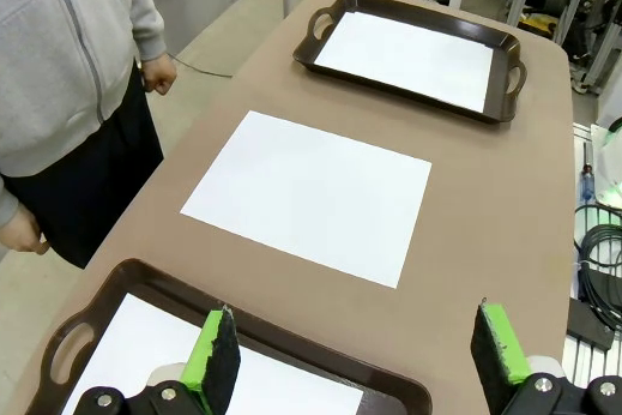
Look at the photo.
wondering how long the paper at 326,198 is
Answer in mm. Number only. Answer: 294
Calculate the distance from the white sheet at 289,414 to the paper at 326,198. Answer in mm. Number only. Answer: 282
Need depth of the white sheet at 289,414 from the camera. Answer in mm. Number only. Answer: 401
